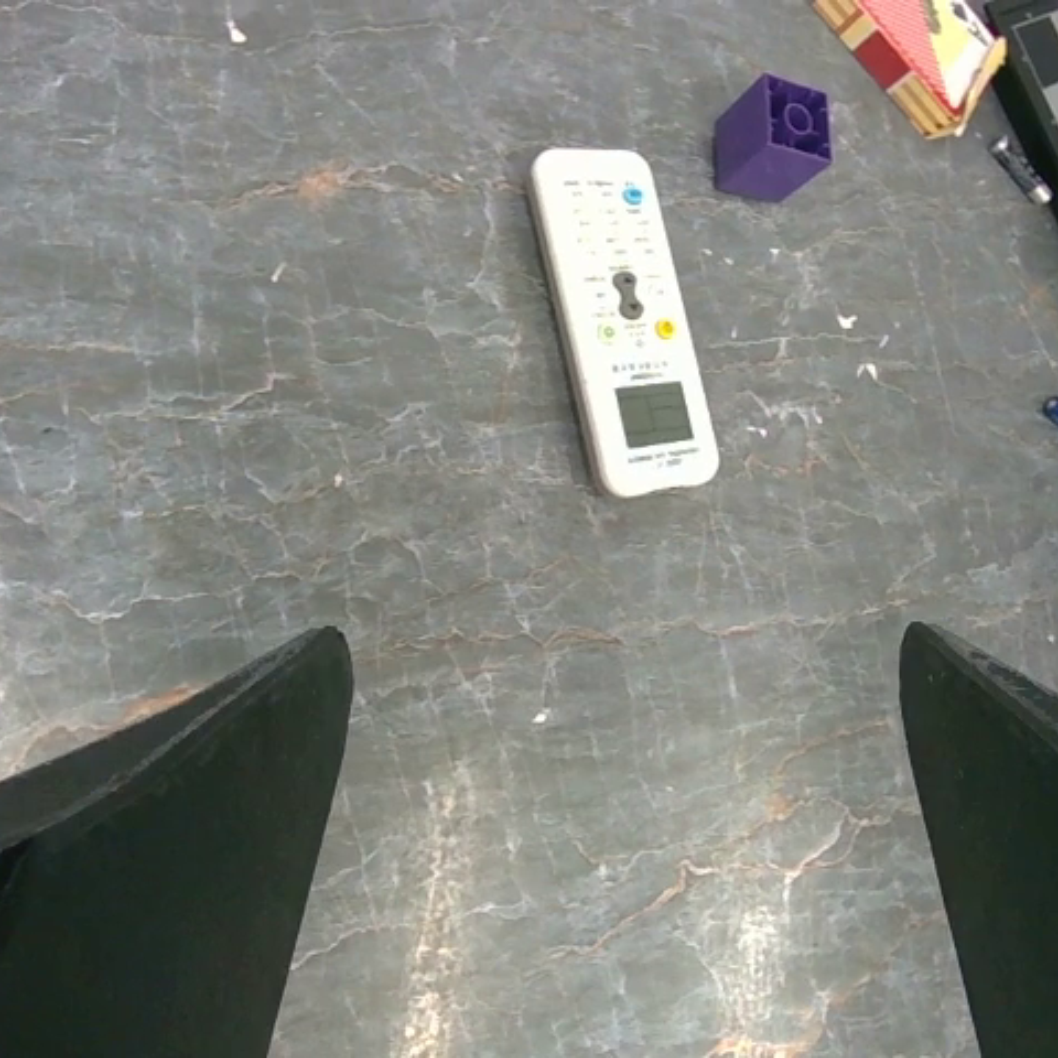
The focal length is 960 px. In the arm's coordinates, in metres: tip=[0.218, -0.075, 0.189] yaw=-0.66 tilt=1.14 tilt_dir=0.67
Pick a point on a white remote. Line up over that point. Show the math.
White remote: pixel (649, 430)
Going straight down, the gripper lands at: (366, 689)
Error right in the image ≈ 0.092 m
Error up in the image ≈ 0.093 m
Image right, in the arm's axes = (cos(yaw), sin(yaw)) = (cos(-0.66), sin(-0.66)) = (0.790, -0.613)
Image up, in the arm's axes = (-sin(yaw), cos(yaw)) = (0.613, 0.790)
Move = error right × image right + error up × image up = 0.092 × (0.790, -0.613) + 0.093 × (0.613, 0.790) = (0.130, 0.017) m
New position = tip + move = (0.218, -0.075) + (0.130, 0.017) = (0.348, -0.058) m
Length of the move = √(0.130² + 0.017²) = 0.131 m
Already lined up (within 0.02 m)? 0.131 ≥ 0.02, so no
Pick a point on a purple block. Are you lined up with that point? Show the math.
Purple block: pixel (772, 131)
Going straight down, the gripper lands at: (366, 689)
Error right in the image ≈ 0.141 m
Error up in the image ≈ 0.221 m
Image right, in the arm's axes = (cos(yaw), sin(yaw)) = (cos(-0.66), sin(-0.66)) = (0.790, -0.613)
Image up, in the arm's axes = (-sin(yaw), cos(yaw)) = (0.613, 0.790)
Move = error right × image right + error up × image up = 0.141 × (0.790, -0.613) + 0.221 × (0.613, 0.790) = (0.247, 0.088) m
New position = tip + move = (0.218, -0.075) + (0.247, 0.088) = (0.465, 0.013) m
Length of the move = √(0.247² + 0.088²) = 0.262 m
Lined up (within 0.02 m)? 0.262 ≥ 0.02, so no
